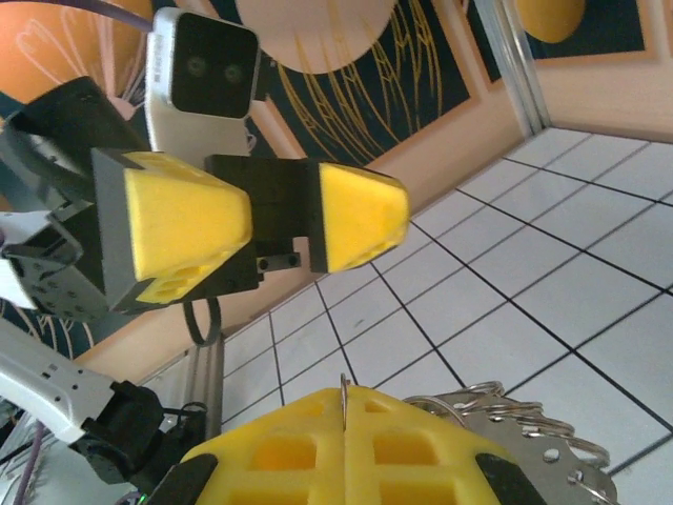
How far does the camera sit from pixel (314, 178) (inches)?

8.4 in

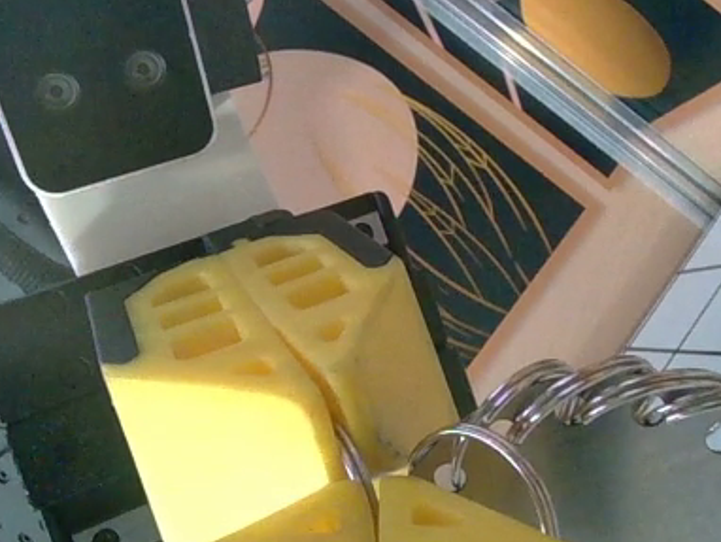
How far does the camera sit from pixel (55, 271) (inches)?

8.8 in

